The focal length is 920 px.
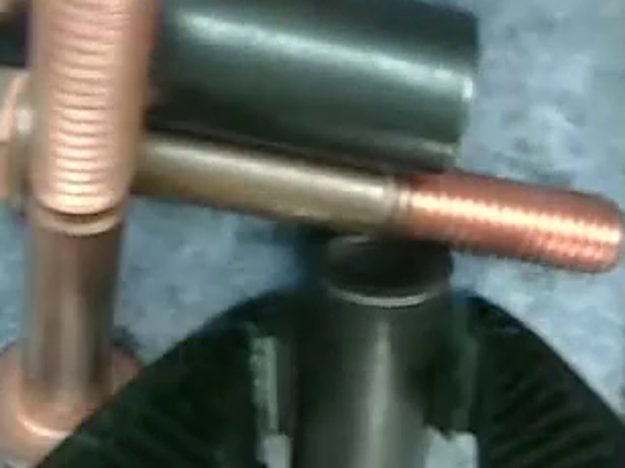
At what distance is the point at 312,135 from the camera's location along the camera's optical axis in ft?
0.310

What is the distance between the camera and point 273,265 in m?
0.119

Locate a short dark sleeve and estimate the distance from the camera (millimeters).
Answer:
(371, 418), 110 millimeters

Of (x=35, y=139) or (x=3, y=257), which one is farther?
(x=3, y=257)

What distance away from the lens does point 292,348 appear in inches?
4.42

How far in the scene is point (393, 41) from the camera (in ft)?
0.291

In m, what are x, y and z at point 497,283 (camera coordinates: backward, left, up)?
(-0.117, -0.024, -0.006)

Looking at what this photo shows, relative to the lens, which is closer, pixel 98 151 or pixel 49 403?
pixel 98 151

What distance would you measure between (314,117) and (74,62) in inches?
0.94

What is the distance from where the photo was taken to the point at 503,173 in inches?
4.29

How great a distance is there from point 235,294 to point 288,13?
45 millimetres

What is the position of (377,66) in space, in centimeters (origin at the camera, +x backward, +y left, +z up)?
(-8.9, -0.6, 1.6)

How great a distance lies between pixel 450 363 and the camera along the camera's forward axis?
110 mm

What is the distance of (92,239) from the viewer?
0.318ft

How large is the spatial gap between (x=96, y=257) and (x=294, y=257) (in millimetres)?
27

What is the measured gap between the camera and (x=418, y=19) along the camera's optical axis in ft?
0.296
